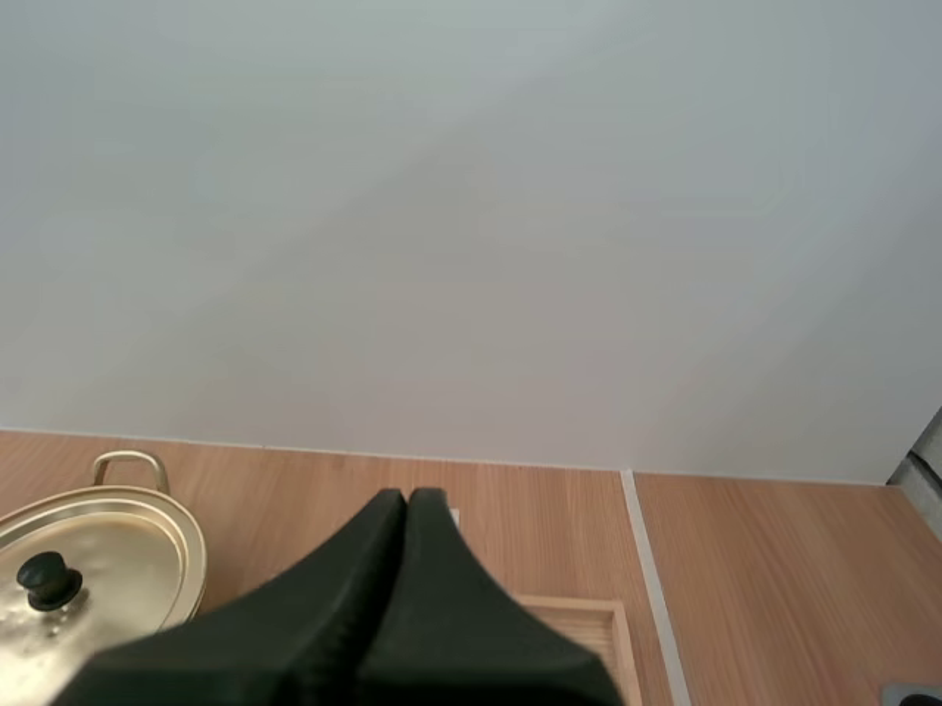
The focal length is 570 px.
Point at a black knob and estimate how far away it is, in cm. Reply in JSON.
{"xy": [50, 581], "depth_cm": 32.7}
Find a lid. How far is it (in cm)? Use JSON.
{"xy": [103, 562], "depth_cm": 36.5}
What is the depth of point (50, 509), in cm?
39.3
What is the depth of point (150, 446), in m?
0.544
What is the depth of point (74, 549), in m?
0.372
